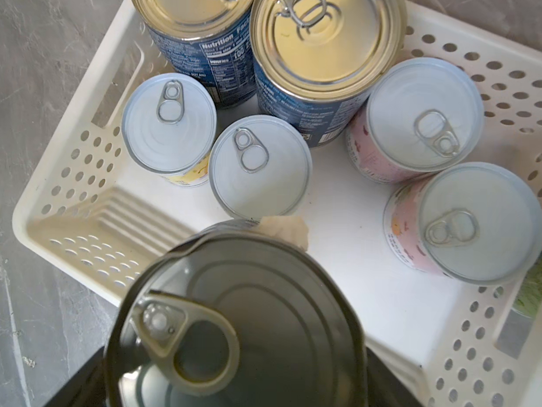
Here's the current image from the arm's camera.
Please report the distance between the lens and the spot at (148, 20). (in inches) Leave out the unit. 6.8
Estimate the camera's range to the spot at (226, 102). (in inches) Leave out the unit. 10.4
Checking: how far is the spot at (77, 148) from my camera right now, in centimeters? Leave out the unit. 20.8
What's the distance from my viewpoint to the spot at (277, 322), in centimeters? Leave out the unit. 8.4
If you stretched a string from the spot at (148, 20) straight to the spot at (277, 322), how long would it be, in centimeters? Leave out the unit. 18.3
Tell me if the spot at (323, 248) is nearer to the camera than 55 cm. Yes
